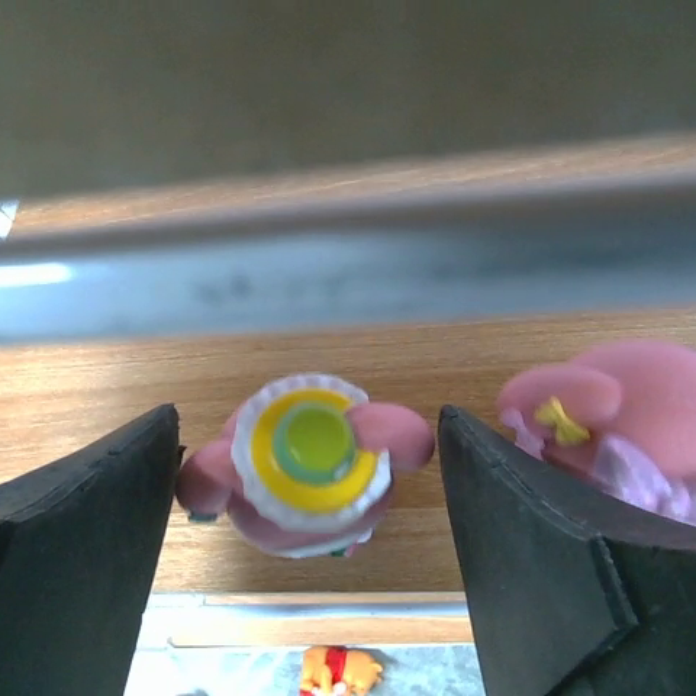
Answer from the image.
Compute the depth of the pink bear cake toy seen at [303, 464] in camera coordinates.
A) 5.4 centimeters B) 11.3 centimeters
B
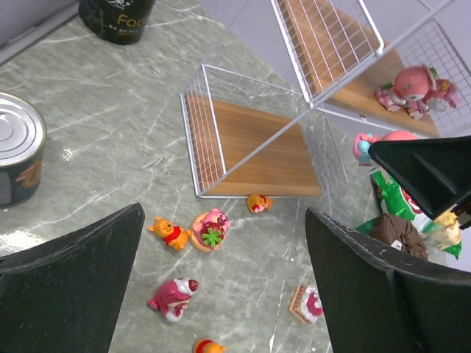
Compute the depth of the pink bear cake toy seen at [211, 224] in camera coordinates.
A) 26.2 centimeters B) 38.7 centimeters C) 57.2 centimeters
B
